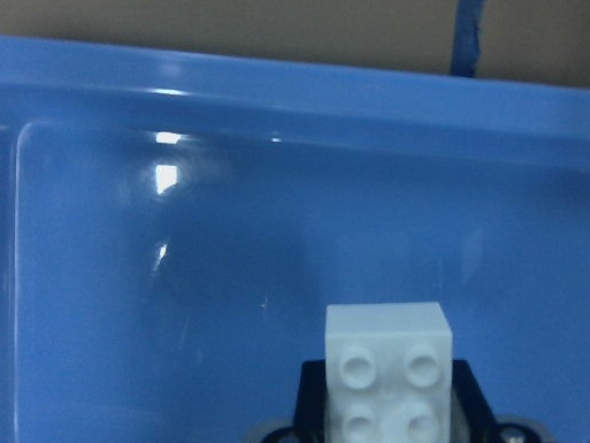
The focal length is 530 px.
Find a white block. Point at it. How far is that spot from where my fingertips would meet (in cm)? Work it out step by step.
Where the fingertips would meet: at (383, 393), depth ≈ 16.0 cm
White block: at (389, 350), depth ≈ 14.0 cm
Forward = object depth - fingertip depth = 14.0 - 16.0 = -2.0 cm
Right of the fingertips ≈ 0.0 cm
Down from the fingertips ≈ -1.9 cm
Distance = √(forward² + right² + down²) = √((-2.0)² + 0.0² + (-1.9)²) = 2.8 cm
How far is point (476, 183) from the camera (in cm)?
18.6
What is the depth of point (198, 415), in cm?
20.1
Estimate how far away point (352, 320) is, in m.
0.15
